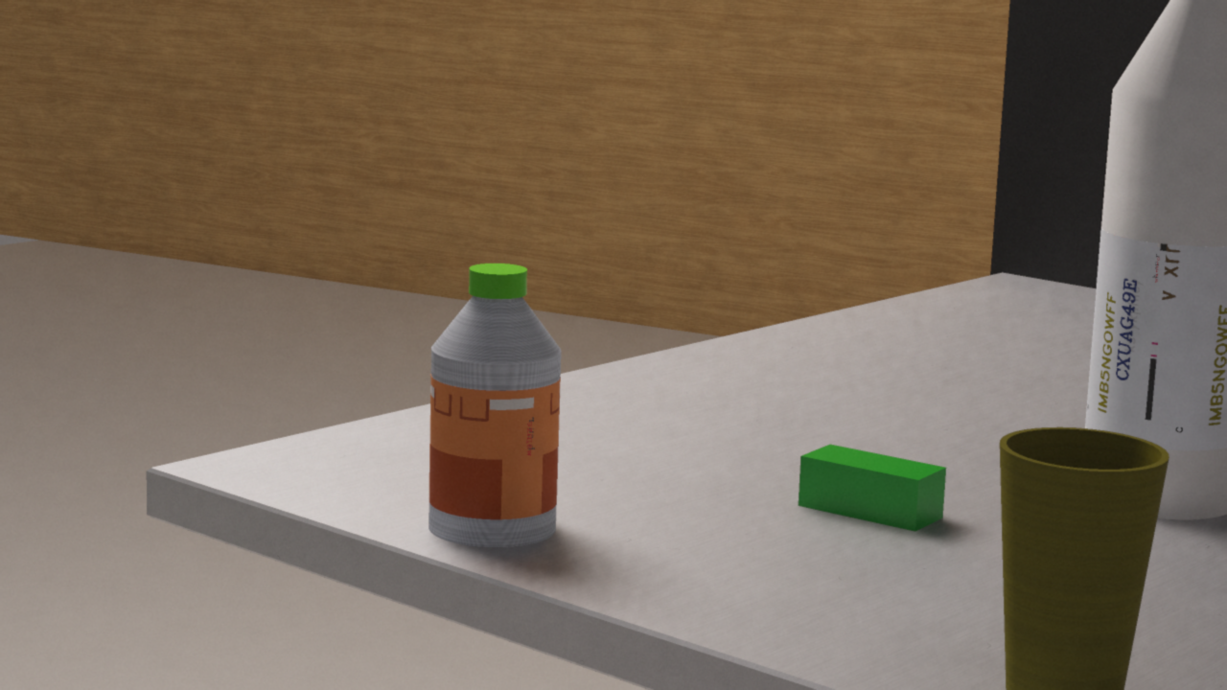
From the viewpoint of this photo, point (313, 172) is 5.83 meters away.
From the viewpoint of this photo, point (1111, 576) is 0.96 meters away.
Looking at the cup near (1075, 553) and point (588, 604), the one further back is point (588, 604).
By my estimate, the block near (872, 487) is 1.24 meters from the camera.
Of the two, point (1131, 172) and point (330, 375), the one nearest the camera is point (1131, 172).
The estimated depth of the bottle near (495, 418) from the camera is 1.17 meters.
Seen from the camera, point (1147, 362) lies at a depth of 1.26 meters.
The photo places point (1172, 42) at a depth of 1.24 meters.
